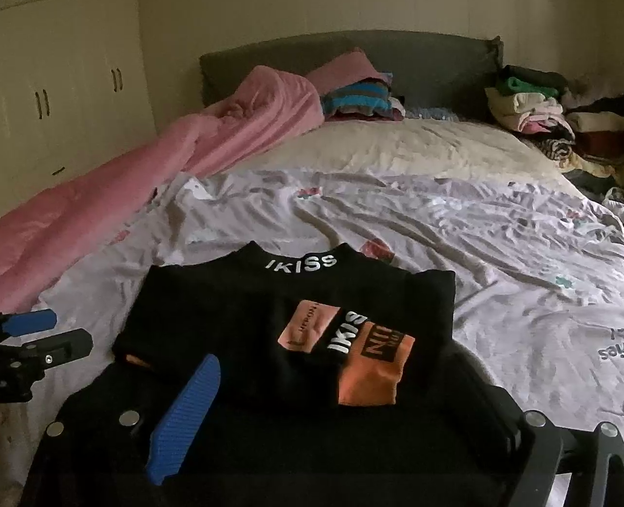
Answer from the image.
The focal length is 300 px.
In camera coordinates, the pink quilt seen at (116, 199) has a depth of 61.0 cm.
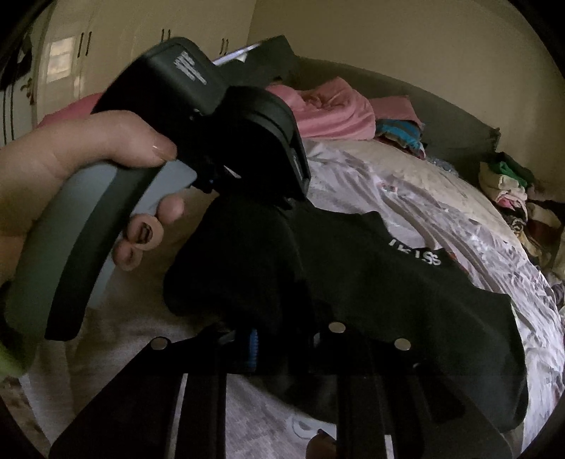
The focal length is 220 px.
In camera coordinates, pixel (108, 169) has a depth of 6.4 cm.
